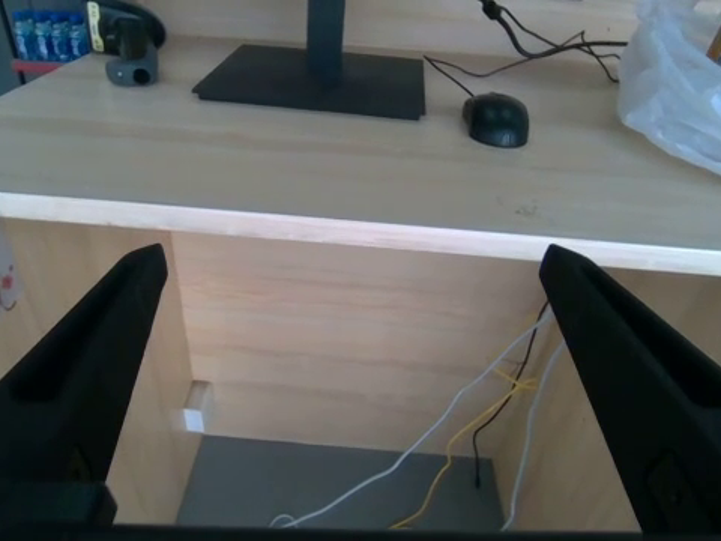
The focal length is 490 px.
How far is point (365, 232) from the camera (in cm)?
28.4
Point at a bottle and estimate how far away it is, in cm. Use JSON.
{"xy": [45, 29], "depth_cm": 151.4}
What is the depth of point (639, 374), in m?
0.090
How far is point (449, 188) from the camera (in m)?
0.333
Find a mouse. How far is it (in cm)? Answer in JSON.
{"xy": [493, 111], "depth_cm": 41.3}
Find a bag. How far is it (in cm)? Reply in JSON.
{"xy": [700, 114], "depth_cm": 37.8}
